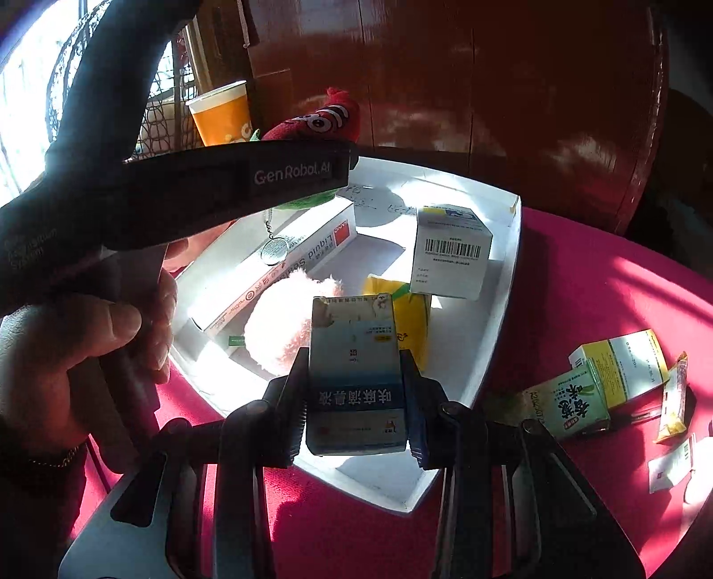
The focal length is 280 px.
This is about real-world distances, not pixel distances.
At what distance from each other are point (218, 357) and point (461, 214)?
0.23m

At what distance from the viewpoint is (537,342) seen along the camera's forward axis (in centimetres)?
18.1

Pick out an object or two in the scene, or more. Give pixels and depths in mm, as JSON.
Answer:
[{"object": "blue-white medicine box", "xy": [357, 379], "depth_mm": 97}, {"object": "red cloth", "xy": [579, 290], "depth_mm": 204}]

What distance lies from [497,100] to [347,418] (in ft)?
1.07

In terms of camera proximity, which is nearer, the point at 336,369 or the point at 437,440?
the point at 437,440

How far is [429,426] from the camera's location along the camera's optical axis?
7.2 centimetres

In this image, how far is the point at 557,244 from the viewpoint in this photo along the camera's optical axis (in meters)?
0.25

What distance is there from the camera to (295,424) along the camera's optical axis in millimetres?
77

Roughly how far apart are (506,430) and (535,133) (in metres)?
0.32

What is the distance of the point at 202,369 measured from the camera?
196mm

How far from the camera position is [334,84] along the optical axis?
0.27 metres

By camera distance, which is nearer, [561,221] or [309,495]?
[309,495]

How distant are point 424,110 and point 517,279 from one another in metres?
0.21

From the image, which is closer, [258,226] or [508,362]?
[508,362]

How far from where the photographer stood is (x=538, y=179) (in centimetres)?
26.3

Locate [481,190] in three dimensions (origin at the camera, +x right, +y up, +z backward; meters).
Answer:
(0.141, 0.111, -0.267)

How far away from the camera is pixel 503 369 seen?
0.567ft

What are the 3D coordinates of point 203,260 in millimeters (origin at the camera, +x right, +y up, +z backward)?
(-145, 28, -236)
